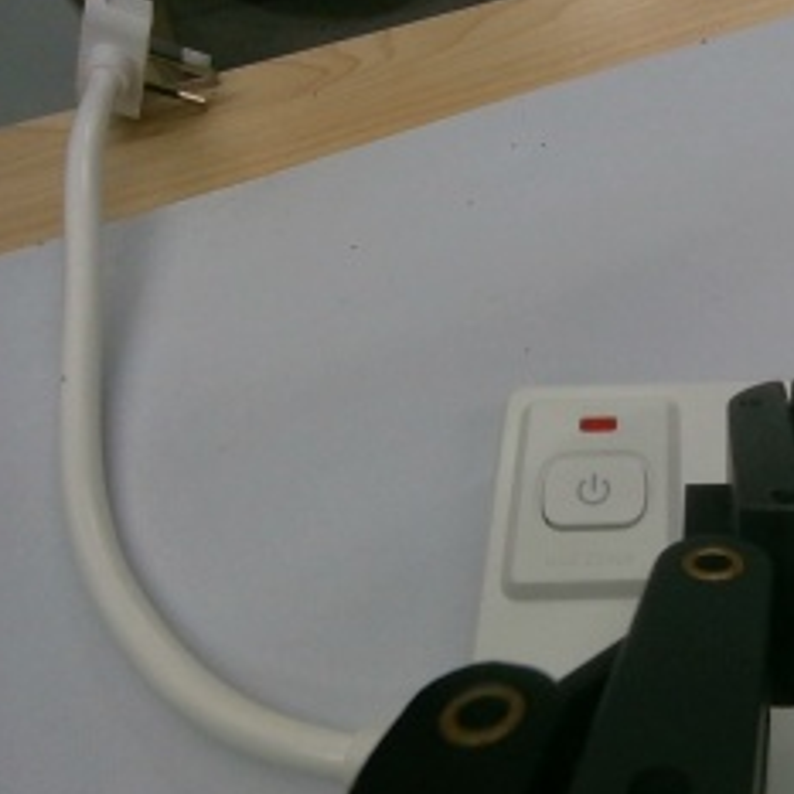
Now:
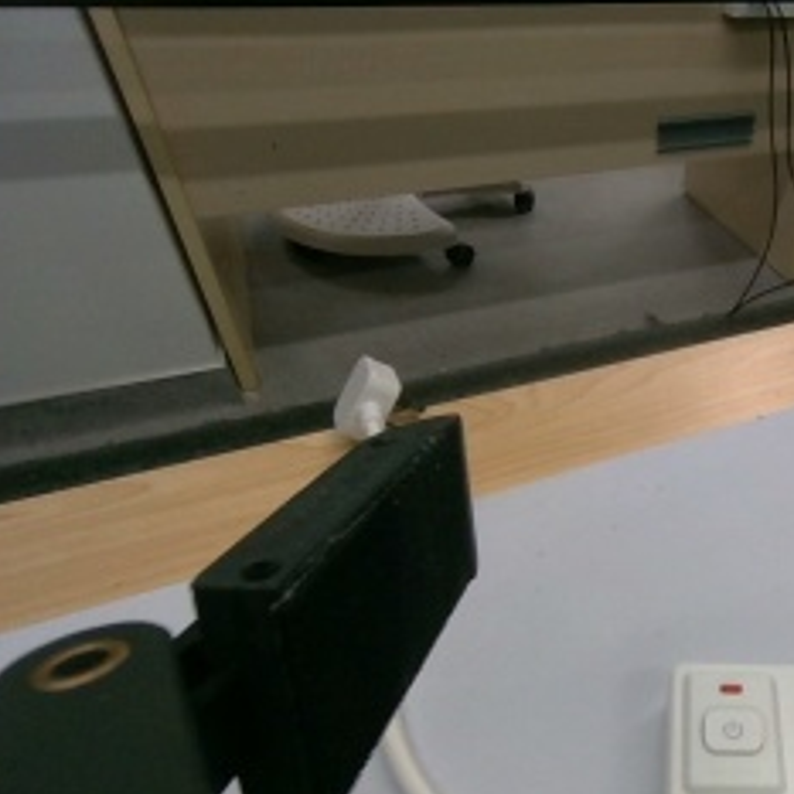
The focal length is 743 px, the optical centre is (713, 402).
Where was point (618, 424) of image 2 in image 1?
[506, 75]
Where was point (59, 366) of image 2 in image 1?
out of view
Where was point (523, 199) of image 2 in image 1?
out of view
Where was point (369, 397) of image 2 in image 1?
[101, 34]
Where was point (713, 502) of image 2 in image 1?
[625, 161]
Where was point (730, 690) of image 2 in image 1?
[596, 426]
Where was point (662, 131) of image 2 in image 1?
out of view
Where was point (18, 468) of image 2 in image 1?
out of view
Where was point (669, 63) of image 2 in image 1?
out of view
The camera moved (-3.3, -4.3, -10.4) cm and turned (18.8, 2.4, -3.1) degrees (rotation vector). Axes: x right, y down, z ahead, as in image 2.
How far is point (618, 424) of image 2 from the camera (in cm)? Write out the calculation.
Match in image 1: (506, 75)
Lens distortion: small
With the camera's turn undone = (506, 75) rotated by (-18.8, -2.4, 3.1) degrees = (501, 325)
Disparity in x = 501 − 618 = -117 px
Pixels from centre = 501 − 713 = -212 px
Depth = (focal length × move right − pixels from centre × move ahead) ÷ disparity = (743 × (-3.3) − (-212) × (-10.4)) ÷ (-117) = (-2451.9 − 2204.8) ÷ (-117) = -4656.7 ÷ (-117) = 39.8 cm
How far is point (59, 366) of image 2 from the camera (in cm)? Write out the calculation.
Match in image 1: out of view, so can't triangulate
Estimated depth ≈ 115.6 cm
